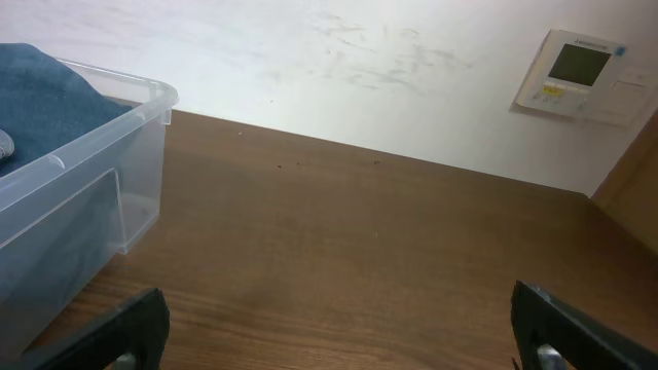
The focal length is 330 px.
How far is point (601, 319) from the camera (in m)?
0.371
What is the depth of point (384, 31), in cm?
54.2
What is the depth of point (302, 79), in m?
0.582
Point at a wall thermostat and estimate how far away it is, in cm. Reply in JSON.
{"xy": [577, 86], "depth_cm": 57.1}
